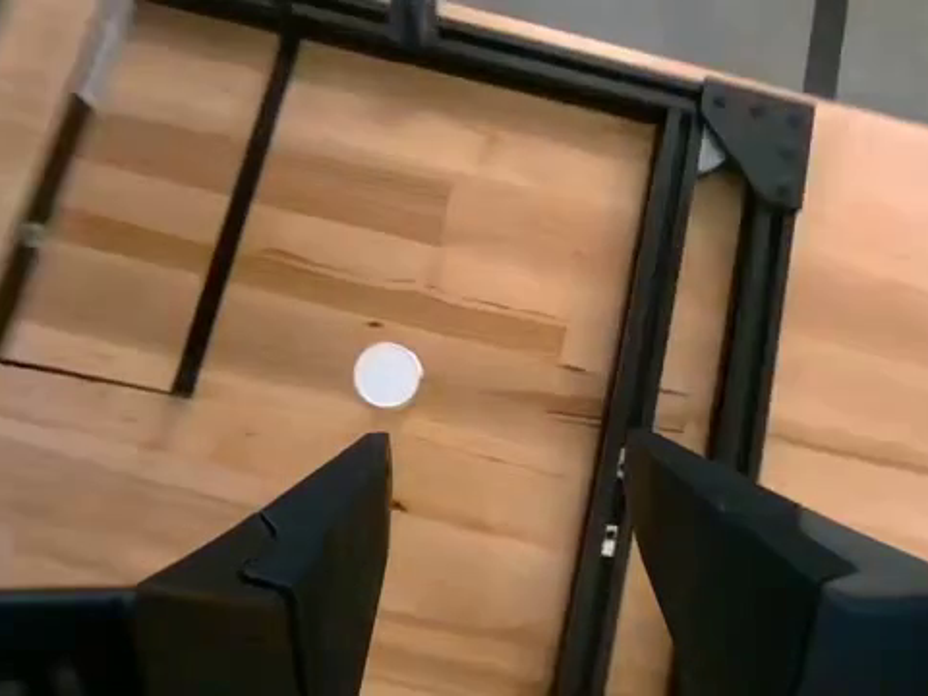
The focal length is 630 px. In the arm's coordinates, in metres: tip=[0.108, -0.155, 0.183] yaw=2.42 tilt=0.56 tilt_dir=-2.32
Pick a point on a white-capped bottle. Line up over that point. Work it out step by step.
White-capped bottle: at (389, 377)
Where the gripper would land: (474, 468)
Offset right in the picture ≈ -0.042 m
Offset up in the picture ≈ 0.045 m
Picture right, in the arm's axes = (cos(yaw), sin(yaw)) = (cos(2.42), sin(2.42)) = (-0.751, 0.661)
Picture up, in the arm's axes = (-sin(yaw), cos(yaw)) = (-0.661, -0.751)
Move = offset right × picture right + offset up × picture up = -0.042 × (-0.751, 0.661) + 0.045 × (-0.661, -0.751) = (0.002, -0.062) m
Goal = tip + move = (0.108, -0.155) + (0.002, -0.062) = (0.110, -0.217) m
Distance to move = √(0.002² + (-0.062)²) = 0.062 m
Lined up to begin with (within 0.02 m)? 0.062 ≥ 0.02, so no
